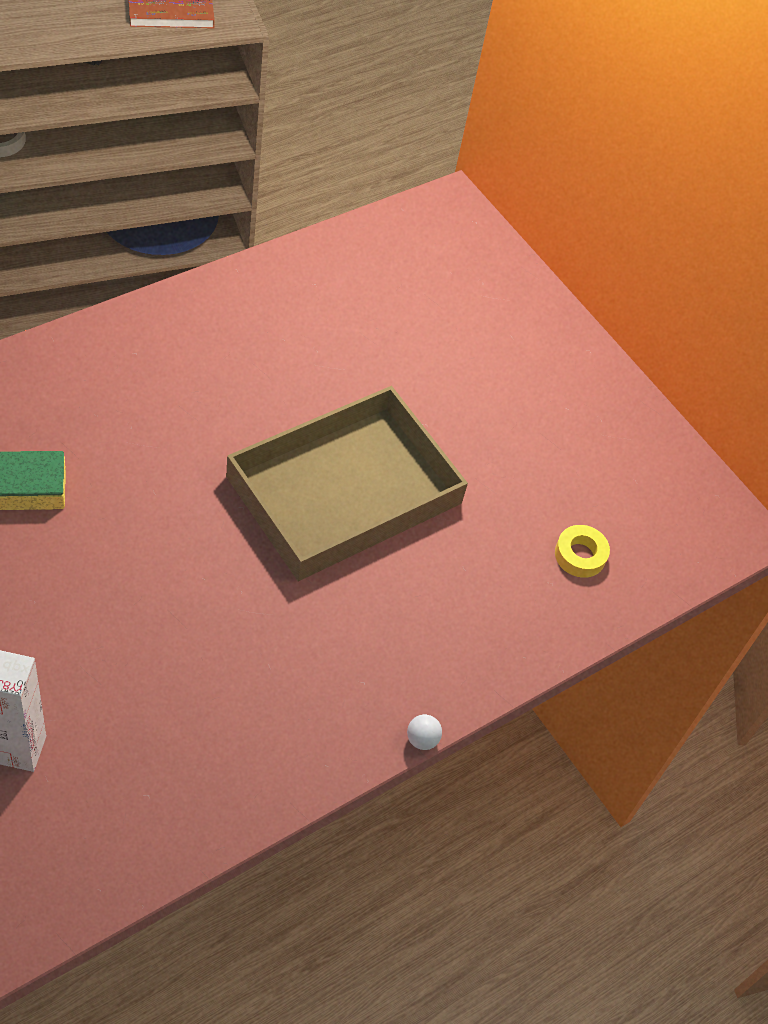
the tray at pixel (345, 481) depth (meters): 1.70
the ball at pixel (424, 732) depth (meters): 1.49
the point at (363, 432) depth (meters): 1.74
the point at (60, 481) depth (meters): 1.61
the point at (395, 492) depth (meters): 1.70
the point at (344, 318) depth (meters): 1.85
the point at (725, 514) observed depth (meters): 1.74
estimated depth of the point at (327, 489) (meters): 1.69
